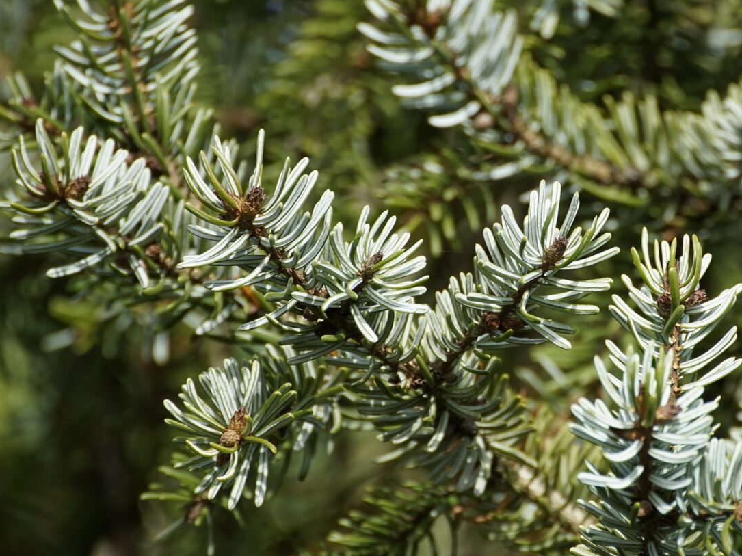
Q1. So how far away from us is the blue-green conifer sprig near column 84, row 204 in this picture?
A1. That's 363 mm.

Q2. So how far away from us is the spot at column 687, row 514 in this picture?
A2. That's 357 mm.

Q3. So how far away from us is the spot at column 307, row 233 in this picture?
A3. That's 329 mm.

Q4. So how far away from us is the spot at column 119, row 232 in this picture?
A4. That's 376 mm.

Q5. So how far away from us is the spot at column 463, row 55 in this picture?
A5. That's 440 mm.

